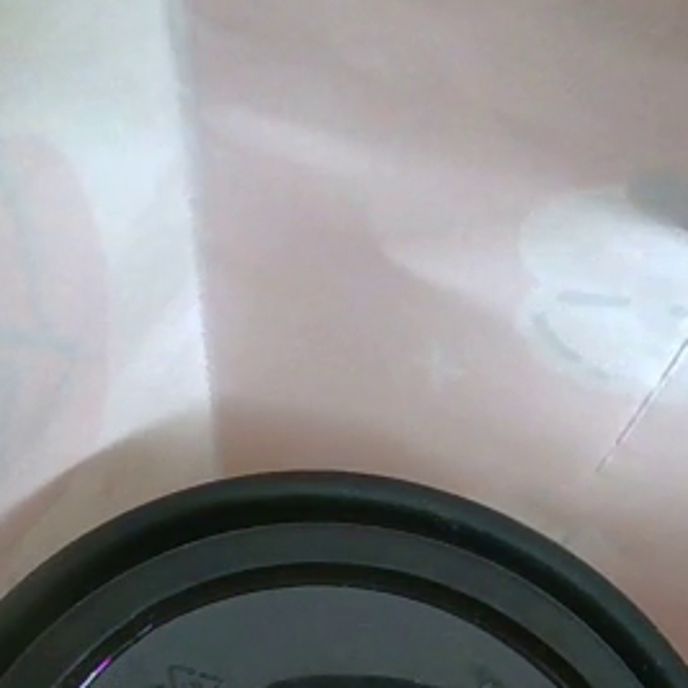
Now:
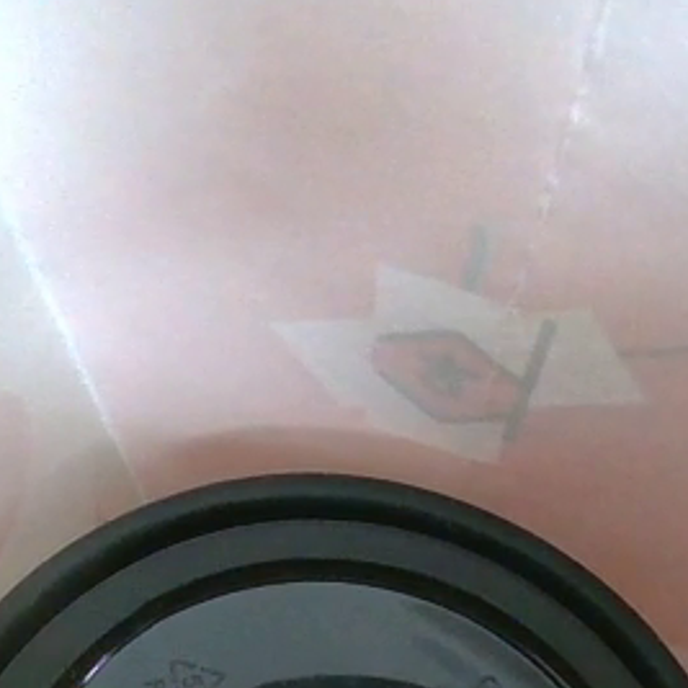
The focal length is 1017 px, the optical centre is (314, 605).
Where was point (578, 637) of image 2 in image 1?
moved
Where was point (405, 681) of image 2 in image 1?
moved
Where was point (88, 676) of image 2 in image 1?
moved
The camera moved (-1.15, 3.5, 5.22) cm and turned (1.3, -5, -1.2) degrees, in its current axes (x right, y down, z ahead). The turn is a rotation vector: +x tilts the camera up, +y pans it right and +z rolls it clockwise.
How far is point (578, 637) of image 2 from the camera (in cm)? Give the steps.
In image 1: it moved, so can't triangulate
Depth ≈ 9.1 cm
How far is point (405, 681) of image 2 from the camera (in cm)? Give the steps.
In image 1: it moved, so can't triangulate
Depth ≈ 9.1 cm
